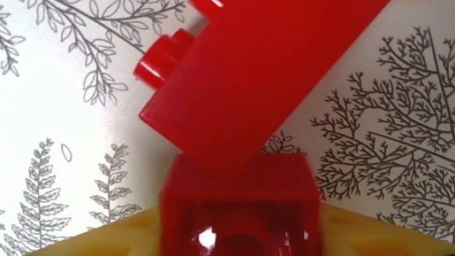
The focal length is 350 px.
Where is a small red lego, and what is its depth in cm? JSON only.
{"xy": [239, 225], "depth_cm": 7.2}
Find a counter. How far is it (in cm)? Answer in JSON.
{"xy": [39, 115], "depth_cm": 9.0}
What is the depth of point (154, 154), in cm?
9.1
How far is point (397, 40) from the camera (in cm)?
8.3
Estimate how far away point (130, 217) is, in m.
0.082
